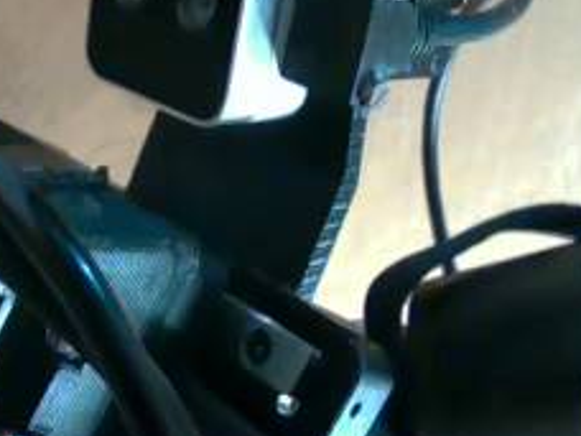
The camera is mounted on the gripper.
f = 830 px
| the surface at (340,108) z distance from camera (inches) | 5.7 |
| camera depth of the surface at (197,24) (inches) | 5.4 |
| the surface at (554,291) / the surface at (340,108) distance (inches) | 2.7 |
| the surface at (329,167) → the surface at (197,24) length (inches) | 1.4 |
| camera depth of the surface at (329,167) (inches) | 5.9 |
